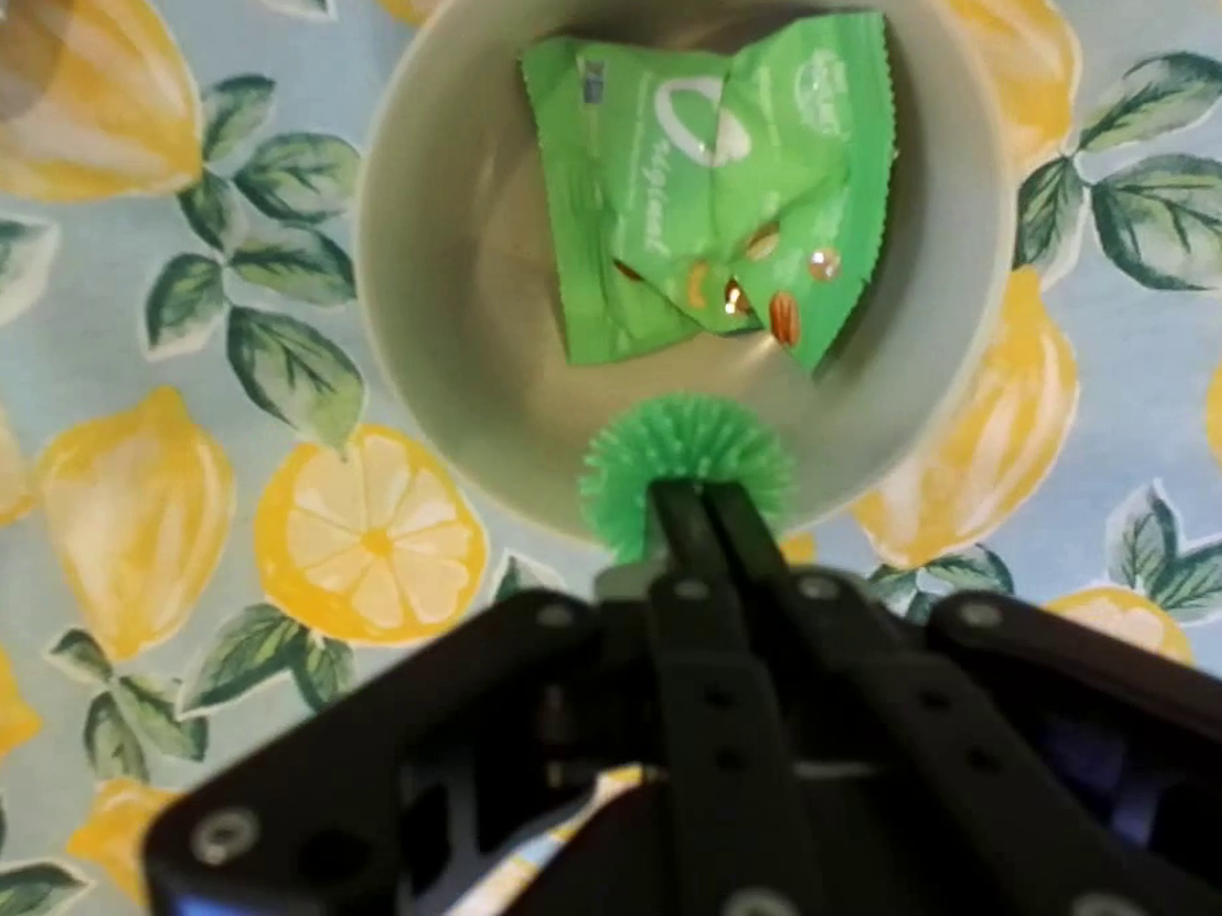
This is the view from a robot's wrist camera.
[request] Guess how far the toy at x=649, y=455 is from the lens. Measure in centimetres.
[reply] 17.2 centimetres
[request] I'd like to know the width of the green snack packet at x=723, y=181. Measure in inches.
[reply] 3.3 inches
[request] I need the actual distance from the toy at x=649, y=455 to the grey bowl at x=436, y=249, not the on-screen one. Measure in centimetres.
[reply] 10.6 centimetres
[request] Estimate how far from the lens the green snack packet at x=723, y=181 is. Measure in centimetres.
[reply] 23.6 centimetres
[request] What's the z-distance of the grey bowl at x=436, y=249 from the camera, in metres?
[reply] 0.253 metres
